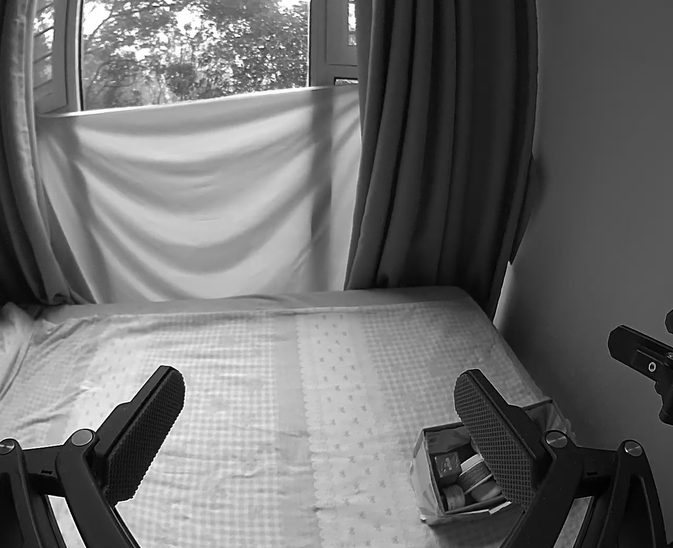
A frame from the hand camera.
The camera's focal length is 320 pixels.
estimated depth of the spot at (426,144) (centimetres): 86.4
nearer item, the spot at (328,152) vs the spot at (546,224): spot at (546,224)
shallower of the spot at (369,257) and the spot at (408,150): spot at (408,150)
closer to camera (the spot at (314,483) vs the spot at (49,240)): spot at (314,483)
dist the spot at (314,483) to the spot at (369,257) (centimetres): 69.7
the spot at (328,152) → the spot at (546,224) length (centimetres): 74.4
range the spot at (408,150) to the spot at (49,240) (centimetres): 121.3
